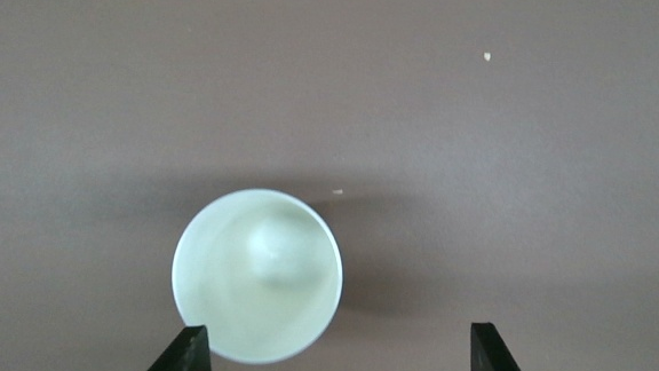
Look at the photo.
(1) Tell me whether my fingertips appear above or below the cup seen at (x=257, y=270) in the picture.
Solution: Below.
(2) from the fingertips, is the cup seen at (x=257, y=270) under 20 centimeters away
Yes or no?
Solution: Yes.
